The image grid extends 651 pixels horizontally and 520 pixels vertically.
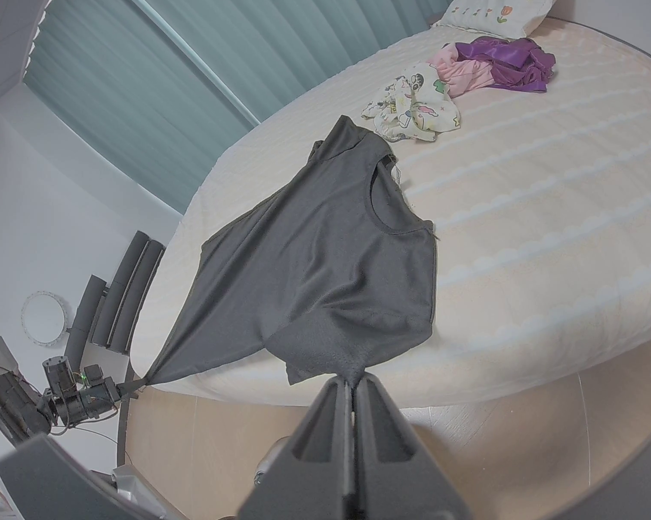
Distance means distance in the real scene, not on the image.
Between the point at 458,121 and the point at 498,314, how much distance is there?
357 millimetres

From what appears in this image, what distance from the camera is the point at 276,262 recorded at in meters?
0.406

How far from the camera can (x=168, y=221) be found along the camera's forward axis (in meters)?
2.307

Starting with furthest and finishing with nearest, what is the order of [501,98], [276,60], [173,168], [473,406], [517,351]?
1. [173,168]
2. [276,60]
3. [473,406]
4. [501,98]
5. [517,351]

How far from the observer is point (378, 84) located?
2.026ft

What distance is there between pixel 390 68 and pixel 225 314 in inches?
37.75

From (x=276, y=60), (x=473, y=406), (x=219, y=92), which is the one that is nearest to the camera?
(x=473, y=406)

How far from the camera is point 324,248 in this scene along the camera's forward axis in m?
0.356

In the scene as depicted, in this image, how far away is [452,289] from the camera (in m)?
0.217

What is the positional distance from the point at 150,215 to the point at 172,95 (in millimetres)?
1331

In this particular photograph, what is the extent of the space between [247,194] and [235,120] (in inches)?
52.87

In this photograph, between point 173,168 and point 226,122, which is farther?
point 173,168

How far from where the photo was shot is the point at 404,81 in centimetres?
38.5

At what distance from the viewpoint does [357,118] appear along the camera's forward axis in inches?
21.58

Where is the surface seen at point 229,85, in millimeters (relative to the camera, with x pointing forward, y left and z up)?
(1324, 733, 1269)

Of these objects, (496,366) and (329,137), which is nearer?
(496,366)

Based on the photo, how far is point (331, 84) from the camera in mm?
931

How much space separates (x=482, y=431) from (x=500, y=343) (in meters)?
0.450

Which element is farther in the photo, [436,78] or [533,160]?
[436,78]

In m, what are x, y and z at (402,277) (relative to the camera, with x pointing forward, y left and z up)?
(0.255, -0.091, -0.021)

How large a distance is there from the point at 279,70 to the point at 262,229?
4.838ft

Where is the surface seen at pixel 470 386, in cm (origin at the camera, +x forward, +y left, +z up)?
(18.6, -14.9, -13.3)

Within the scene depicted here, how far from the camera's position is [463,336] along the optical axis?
19.1 centimetres
